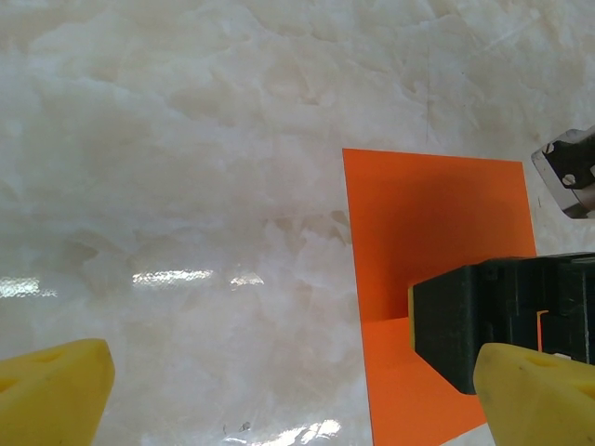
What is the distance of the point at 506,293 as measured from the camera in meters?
0.149

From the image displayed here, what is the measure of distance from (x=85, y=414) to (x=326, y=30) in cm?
22.9

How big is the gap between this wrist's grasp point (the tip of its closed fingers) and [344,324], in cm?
11.8

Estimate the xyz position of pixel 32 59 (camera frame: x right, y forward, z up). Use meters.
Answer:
(-0.108, 0.150, 0.069)

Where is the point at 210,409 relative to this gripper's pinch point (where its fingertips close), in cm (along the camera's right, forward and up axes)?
(-3.8, 7.4, -5.0)

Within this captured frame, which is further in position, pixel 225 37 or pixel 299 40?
pixel 299 40

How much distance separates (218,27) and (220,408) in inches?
7.53

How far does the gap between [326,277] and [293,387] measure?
6.0 cm

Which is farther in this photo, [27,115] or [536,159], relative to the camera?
[536,159]

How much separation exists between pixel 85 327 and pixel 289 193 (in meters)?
0.114

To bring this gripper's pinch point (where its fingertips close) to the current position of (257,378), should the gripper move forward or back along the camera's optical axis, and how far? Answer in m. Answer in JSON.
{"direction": "forward", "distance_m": 0.085}

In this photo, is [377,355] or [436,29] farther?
[436,29]

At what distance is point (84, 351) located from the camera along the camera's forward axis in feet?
0.273

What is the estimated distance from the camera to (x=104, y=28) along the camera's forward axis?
165 mm

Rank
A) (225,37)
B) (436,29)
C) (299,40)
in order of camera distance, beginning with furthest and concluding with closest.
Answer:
1. (436,29)
2. (299,40)
3. (225,37)

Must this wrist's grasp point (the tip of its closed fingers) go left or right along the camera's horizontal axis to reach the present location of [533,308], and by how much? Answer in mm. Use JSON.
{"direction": "right", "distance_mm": 99}

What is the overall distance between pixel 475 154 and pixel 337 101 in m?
0.131

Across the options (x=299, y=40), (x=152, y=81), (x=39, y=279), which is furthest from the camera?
(x=299, y=40)

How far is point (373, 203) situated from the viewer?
22.7 centimetres

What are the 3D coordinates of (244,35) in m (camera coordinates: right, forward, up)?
(-0.026, 0.198, 0.104)

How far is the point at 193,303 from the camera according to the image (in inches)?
6.66

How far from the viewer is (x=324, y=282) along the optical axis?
20.3 centimetres

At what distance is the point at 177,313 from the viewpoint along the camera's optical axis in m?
0.165

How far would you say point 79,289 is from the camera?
0.487 ft

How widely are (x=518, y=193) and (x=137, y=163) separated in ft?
0.960

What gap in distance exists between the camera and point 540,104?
0.335 m

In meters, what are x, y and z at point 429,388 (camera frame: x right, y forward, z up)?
(0.088, 0.231, -0.104)
